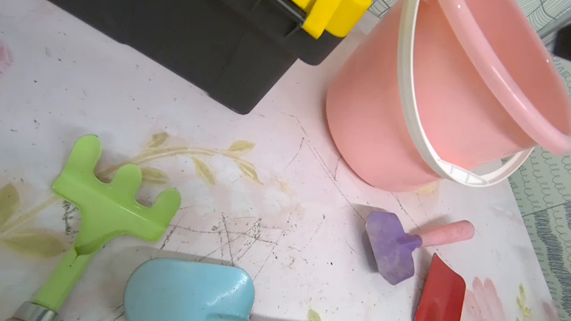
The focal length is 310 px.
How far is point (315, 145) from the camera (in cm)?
35.4
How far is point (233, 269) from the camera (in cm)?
23.5
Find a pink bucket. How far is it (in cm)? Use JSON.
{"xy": [482, 104], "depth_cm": 24.1}
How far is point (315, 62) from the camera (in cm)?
22.2
